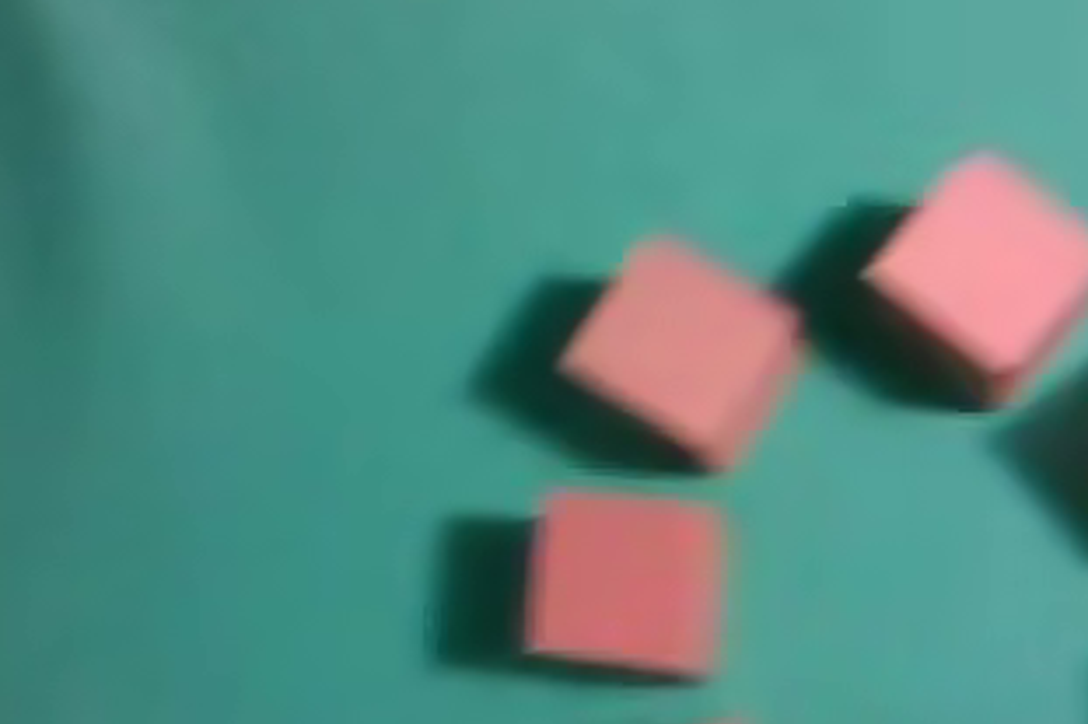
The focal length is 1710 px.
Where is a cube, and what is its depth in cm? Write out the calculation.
Pixel: (687, 351)
Edges: (641, 421), (736, 279)
Size in pixels = √((736 - 641)² + (421 - 279)²) = 171 px
True size ≈ 3.4 cm
Depth = focal length × true size / size in pixels = 1710 × 3.4 / 171 = 34.0 cm
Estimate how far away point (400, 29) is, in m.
0.37
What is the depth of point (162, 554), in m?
0.35
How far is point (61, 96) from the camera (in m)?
0.38
